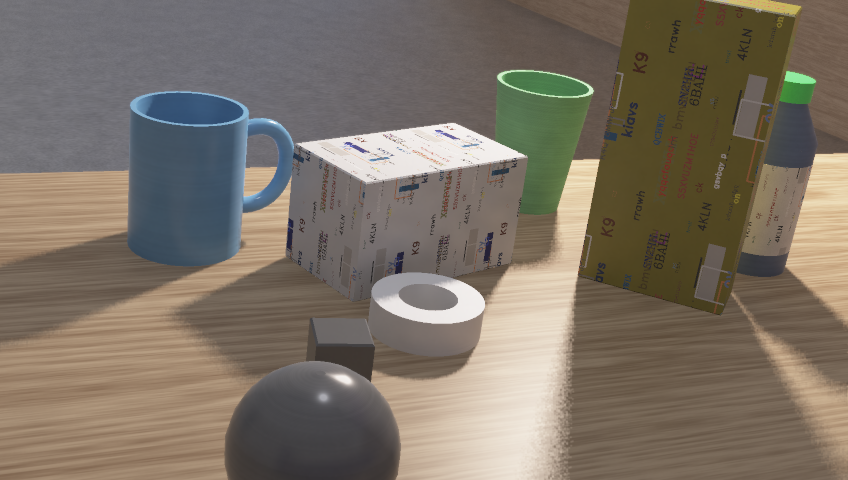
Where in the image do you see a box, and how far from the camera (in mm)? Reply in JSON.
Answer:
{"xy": [686, 146], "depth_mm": 641}

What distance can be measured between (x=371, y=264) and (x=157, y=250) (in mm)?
123

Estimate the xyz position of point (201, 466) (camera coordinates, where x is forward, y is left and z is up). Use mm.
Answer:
(466, 92, -94)

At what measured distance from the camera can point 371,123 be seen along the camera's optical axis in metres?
3.074

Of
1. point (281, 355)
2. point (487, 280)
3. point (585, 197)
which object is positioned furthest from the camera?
point (585, 197)

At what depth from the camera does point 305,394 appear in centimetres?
40.5

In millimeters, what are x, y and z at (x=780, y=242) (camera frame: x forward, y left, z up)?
(722, -229, -2)

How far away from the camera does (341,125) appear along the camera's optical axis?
302.5cm

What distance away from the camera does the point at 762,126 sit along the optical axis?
2.038ft

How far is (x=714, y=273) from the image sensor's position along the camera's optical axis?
659mm

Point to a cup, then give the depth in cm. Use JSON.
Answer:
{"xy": [541, 130], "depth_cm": 75.2}

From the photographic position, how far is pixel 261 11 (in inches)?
165.57

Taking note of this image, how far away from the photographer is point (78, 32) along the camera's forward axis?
3.595 meters

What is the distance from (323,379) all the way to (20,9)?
371.3cm

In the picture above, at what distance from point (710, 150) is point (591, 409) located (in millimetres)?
180

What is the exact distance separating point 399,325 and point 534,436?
0.096m

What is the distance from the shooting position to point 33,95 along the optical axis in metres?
2.941

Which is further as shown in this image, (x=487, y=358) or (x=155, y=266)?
(x=155, y=266)

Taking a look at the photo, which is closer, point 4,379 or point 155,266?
point 4,379
